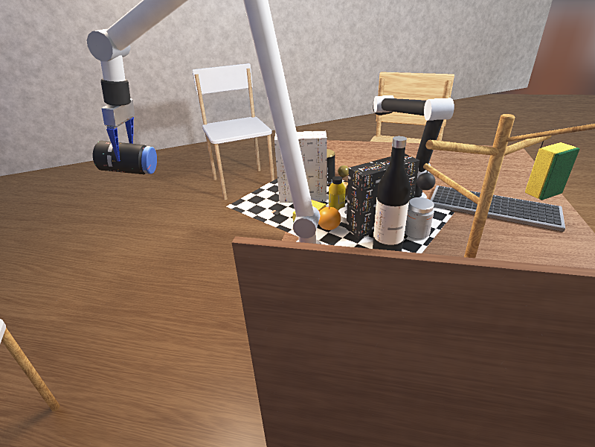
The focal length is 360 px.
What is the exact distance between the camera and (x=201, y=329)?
164.4 centimetres

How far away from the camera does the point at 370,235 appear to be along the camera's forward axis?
1008mm

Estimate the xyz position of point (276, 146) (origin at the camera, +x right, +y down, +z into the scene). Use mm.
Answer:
(-64, -232, 1085)

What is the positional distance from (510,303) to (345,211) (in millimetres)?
556

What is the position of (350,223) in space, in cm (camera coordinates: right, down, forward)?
(14.9, 0.1, 101.2)

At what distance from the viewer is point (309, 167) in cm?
112.1

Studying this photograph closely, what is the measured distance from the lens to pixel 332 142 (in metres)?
1.645

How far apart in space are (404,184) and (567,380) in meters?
0.488

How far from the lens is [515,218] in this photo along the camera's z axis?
1.028 meters

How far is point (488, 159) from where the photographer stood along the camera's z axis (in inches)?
55.64

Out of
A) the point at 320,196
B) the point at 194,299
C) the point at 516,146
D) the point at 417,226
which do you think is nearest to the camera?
the point at 516,146

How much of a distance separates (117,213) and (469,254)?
2.475 m

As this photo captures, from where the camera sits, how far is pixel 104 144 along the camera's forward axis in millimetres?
867

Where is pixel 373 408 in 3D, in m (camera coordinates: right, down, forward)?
(0.181, 0.439, 0.857)

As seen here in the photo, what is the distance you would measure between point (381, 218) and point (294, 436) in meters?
0.657

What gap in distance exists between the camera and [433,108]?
891 millimetres

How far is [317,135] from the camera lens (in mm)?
1088

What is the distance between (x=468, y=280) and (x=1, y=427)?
164.9 cm

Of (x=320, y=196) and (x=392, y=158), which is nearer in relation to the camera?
(x=392, y=158)

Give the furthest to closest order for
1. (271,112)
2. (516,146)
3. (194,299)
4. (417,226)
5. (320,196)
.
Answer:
(194,299)
(320,196)
(417,226)
(271,112)
(516,146)

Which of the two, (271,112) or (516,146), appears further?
(271,112)

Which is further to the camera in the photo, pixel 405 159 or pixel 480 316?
pixel 405 159

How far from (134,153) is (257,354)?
55.8 cm
